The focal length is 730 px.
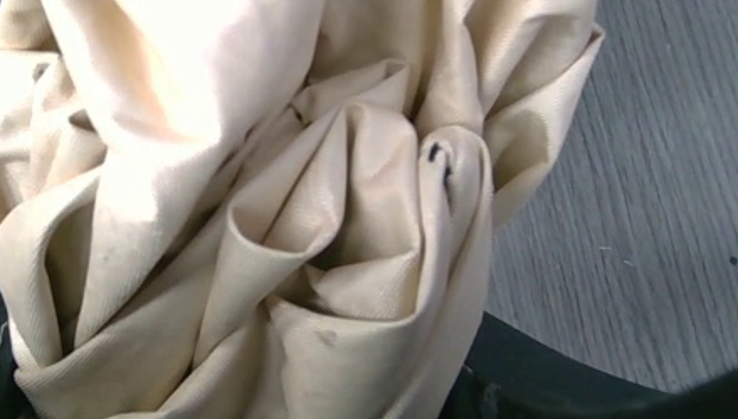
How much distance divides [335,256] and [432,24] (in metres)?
0.023

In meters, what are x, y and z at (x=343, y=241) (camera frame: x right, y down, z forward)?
(-0.003, 0.003, 0.066)

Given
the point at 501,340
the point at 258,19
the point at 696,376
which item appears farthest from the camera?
the point at 696,376

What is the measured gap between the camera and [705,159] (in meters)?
0.279

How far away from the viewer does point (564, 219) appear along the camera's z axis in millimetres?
291

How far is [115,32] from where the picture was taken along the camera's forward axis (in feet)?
0.187

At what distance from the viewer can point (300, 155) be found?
0.064 meters

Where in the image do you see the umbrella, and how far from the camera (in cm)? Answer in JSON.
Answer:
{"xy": [273, 209], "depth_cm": 6.4}

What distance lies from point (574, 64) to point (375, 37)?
19mm

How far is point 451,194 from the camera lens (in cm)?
6.4

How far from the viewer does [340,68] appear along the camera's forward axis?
0.069m

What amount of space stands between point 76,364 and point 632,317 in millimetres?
247

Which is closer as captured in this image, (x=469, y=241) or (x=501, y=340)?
(x=469, y=241)

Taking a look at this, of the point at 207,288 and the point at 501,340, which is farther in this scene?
the point at 501,340

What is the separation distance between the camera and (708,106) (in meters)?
0.280

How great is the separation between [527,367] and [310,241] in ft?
0.106

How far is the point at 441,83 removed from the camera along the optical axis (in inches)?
2.64

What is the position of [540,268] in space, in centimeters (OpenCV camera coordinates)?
(6.3, 2.2, 29.2)
